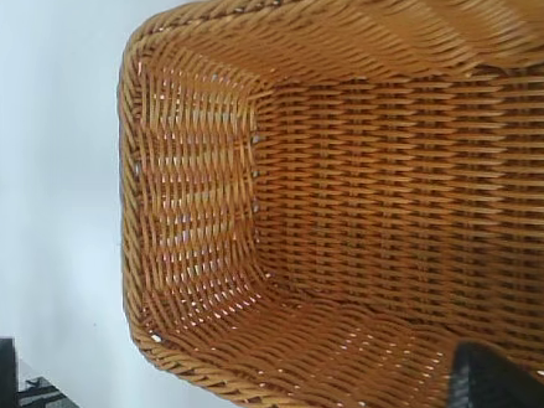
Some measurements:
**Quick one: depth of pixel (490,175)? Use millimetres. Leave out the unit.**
282

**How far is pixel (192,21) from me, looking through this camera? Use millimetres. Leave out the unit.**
290

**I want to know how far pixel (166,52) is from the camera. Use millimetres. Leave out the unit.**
323

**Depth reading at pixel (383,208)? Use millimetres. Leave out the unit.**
317

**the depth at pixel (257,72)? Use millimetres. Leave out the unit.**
350

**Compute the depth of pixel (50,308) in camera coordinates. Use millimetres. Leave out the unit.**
579

